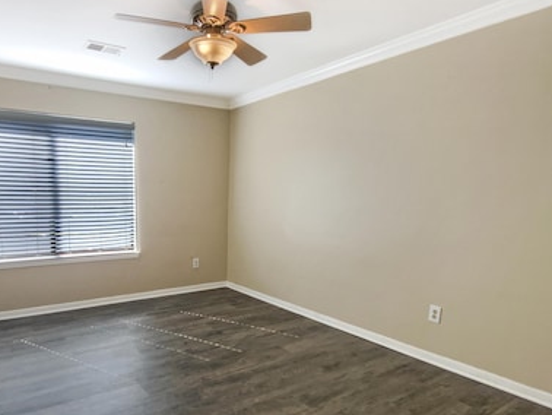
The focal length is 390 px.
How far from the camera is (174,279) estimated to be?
4.68 meters

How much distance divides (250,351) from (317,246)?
136 centimetres

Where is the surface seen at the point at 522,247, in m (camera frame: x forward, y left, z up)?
(2.72, -1.54, -0.28)

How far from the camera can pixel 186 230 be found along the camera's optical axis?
187 inches

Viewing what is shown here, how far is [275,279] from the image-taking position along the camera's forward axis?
450 cm

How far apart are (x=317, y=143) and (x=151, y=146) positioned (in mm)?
1869

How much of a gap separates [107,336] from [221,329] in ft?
3.40

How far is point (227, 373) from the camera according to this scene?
8.76 ft

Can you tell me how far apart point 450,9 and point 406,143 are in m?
0.90

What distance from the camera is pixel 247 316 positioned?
157 inches

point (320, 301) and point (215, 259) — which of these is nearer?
point (320, 301)

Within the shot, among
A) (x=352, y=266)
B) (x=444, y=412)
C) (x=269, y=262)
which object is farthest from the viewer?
(x=269, y=262)

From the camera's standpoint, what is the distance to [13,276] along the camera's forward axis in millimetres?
3528

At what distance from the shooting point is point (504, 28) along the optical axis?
2.84 metres

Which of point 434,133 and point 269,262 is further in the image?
point 269,262

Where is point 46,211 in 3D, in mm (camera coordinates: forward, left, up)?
(3777, 2385, -44)

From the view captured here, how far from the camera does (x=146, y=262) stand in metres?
4.44

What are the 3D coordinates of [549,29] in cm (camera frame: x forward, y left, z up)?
(267, -155, 99)

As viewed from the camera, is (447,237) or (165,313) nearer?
(447,237)

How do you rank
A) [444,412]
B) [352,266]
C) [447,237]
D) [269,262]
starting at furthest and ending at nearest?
1. [269,262]
2. [352,266]
3. [447,237]
4. [444,412]

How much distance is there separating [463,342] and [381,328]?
66 cm

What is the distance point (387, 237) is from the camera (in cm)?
343

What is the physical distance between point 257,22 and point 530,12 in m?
1.66
